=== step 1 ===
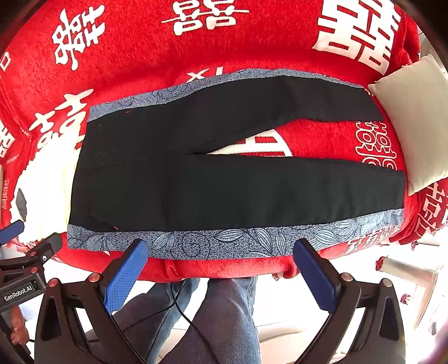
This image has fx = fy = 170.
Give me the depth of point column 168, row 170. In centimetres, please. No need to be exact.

29 cm.

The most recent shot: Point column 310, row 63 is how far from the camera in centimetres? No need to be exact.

32 cm.

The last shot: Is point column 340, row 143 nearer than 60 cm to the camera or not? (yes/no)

Yes.

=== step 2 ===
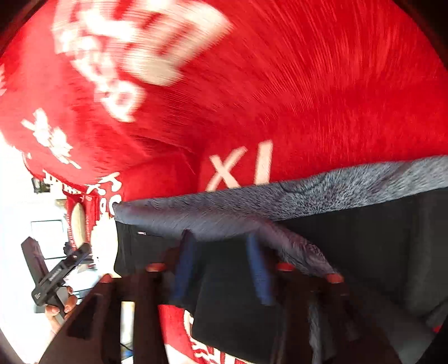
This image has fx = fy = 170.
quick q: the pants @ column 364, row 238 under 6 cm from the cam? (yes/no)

No.

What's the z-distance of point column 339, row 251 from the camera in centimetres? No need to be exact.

10 cm.

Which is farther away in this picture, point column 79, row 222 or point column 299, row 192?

Point column 79, row 222.

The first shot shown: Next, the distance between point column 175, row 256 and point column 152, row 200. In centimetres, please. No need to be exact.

11 cm.

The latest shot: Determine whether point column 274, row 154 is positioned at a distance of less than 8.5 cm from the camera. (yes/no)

No.

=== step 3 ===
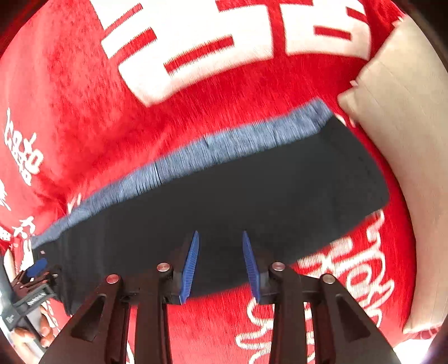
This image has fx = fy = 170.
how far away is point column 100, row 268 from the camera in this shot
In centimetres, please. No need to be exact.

19 cm.

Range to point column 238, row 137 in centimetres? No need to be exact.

21 cm.

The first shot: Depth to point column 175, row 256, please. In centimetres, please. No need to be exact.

28 cm.

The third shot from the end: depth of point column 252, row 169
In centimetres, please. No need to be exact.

27 cm.

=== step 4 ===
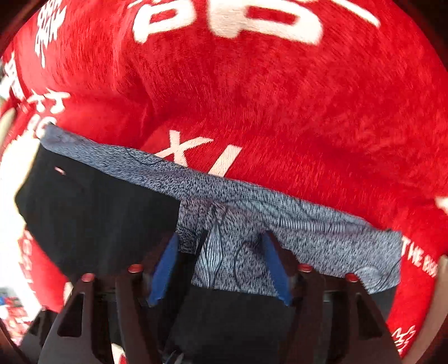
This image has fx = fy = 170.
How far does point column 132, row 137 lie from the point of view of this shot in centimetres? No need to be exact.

22 cm.

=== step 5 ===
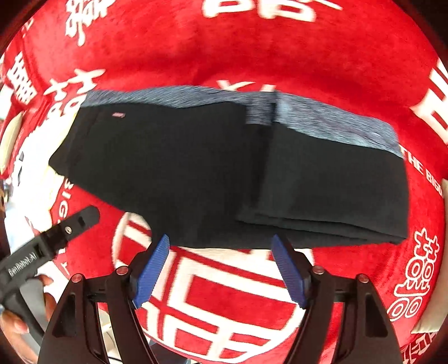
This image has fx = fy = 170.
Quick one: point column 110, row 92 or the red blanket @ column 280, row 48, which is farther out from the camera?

Point column 110, row 92.

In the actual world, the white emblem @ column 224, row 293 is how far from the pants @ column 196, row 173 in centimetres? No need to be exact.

14 cm.

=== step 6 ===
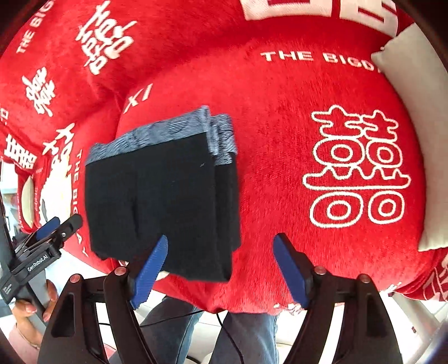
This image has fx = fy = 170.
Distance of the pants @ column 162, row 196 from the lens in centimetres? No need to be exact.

16 cm.

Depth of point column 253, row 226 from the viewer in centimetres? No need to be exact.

19 cm.

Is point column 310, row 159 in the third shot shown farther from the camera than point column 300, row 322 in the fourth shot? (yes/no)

Yes.

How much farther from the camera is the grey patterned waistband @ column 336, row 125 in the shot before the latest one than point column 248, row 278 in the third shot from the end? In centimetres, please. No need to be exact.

6 cm.

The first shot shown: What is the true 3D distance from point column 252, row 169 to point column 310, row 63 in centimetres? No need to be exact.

36 cm.

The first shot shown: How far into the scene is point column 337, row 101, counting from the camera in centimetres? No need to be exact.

29 cm.

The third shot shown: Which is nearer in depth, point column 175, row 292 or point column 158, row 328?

Point column 158, row 328.

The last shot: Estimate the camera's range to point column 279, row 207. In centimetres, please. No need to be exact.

18 cm.

